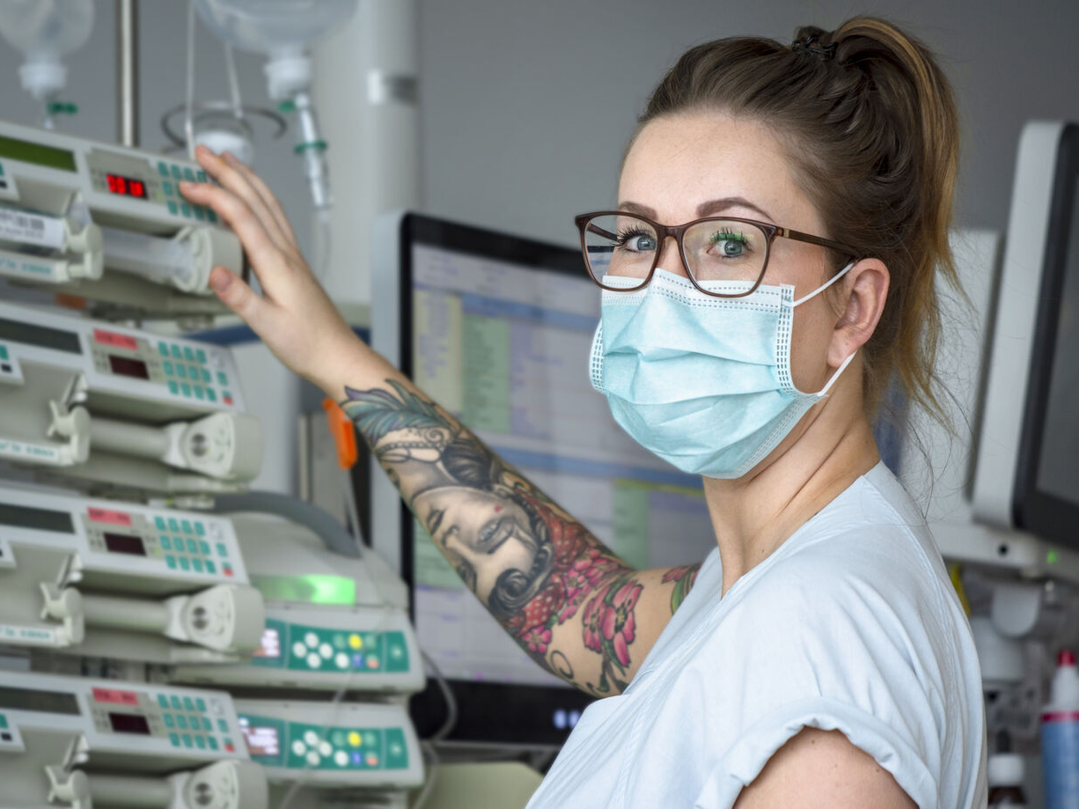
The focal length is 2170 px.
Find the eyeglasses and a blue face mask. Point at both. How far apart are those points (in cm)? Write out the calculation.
Eyeglasses: at (694, 243), depth: about 110.0 cm
Blue face mask: at (700, 371), depth: about 112.1 cm
Offset across the image: about 6.4 cm
Depth offset = 112.1 - 110.0 = 2.1 cm
Distance = sqrt(offset across the image^2 + depth offset^2) = sqrt(6.4^2 + 2.1^2) = 6.7 cm
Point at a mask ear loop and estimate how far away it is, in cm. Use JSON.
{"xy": [852, 355], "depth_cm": 111.9}
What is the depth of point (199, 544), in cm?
138.7
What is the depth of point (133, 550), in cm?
135.0
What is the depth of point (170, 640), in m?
1.396
